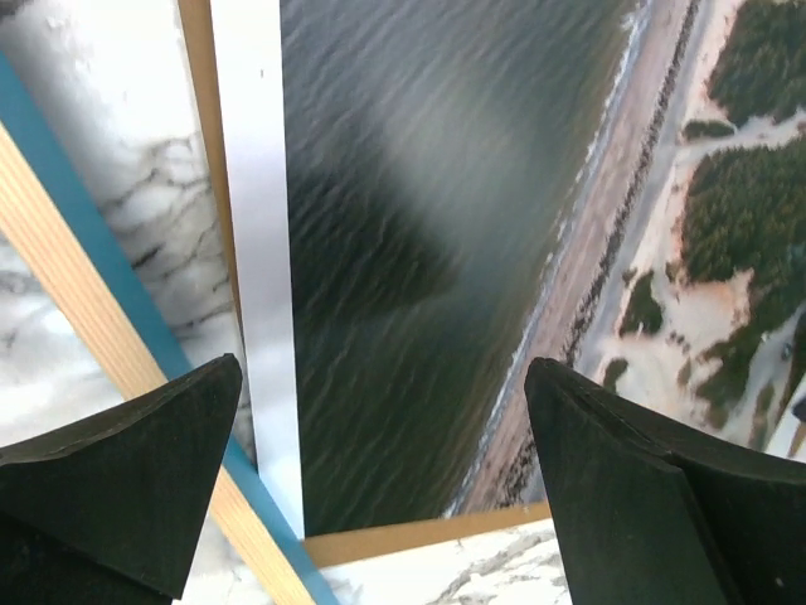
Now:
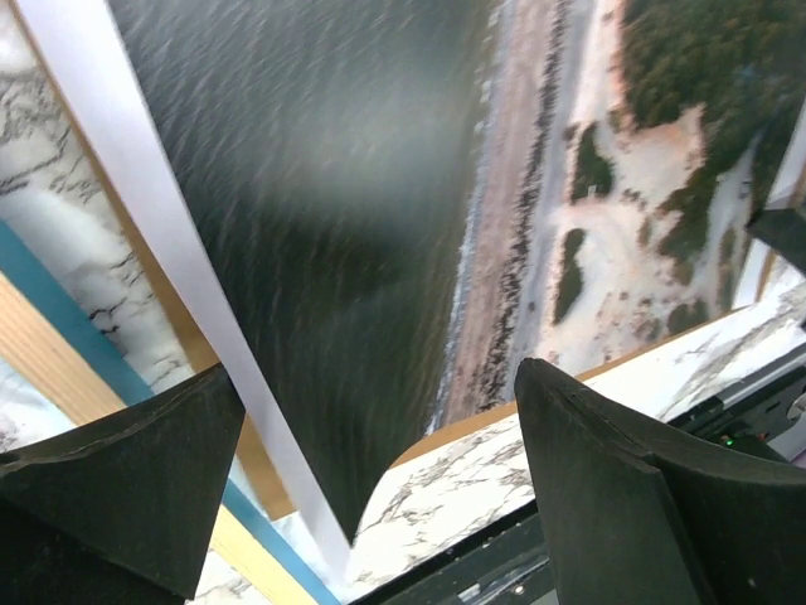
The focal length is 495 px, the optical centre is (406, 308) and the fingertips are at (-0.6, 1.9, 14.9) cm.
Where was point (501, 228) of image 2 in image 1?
[552, 345]
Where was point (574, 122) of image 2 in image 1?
[634, 268]
